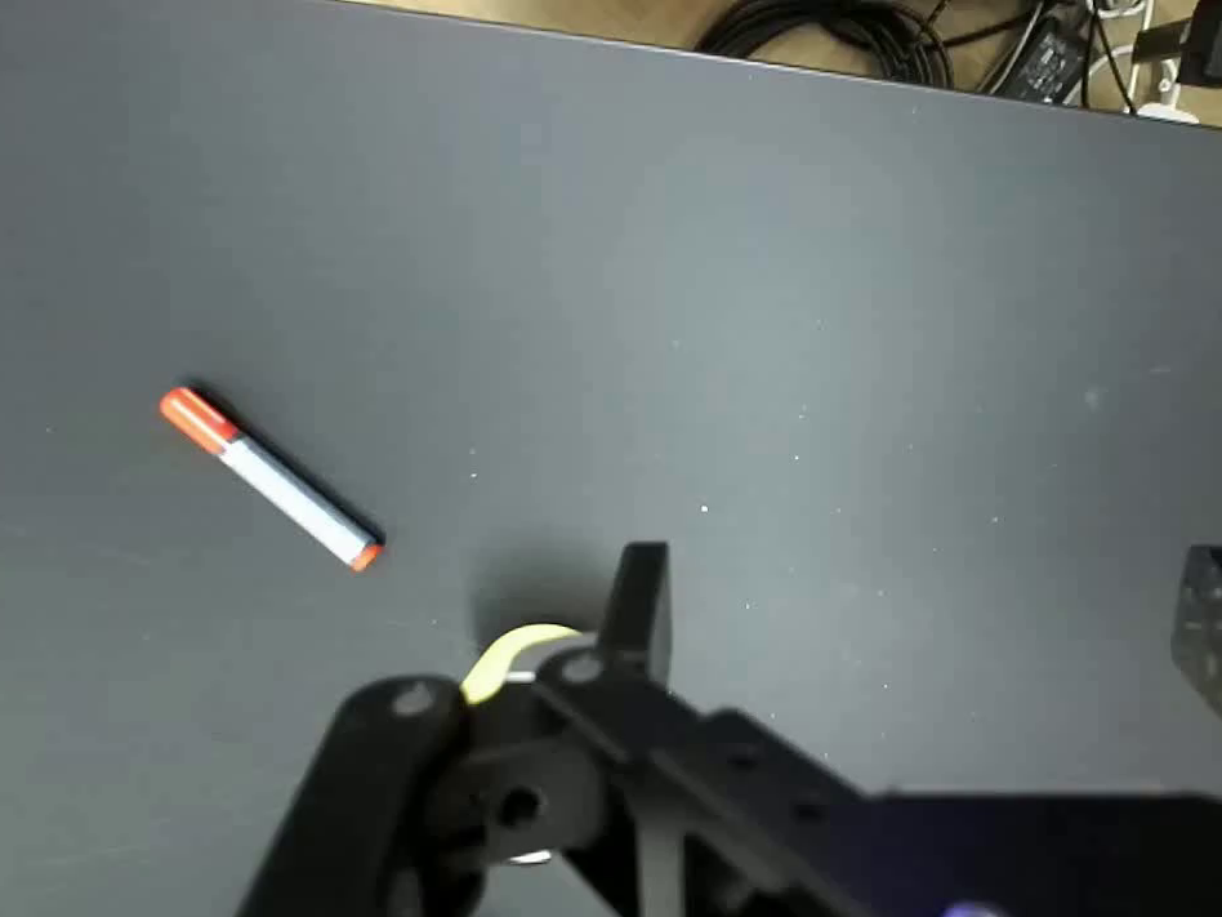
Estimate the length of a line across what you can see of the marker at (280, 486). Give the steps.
True span: about 13.0 cm
Edge pixels: (167, 394), (371, 560)
Span in pixels = sqrt((371 - 167)^2 + (560 - 394)^2) = 263 px
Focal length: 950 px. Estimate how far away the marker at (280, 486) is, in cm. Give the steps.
Depth = focal length * true span / span in pixels = 950 * 13.0 / 263 = 47.0 cm
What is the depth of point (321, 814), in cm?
9.0
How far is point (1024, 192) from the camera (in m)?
0.41
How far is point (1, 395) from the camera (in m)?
0.50
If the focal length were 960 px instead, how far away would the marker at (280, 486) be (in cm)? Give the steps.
Depth = focal length * true span / span in pixels = 960 * 13.0 / 263 = 47.5 cm
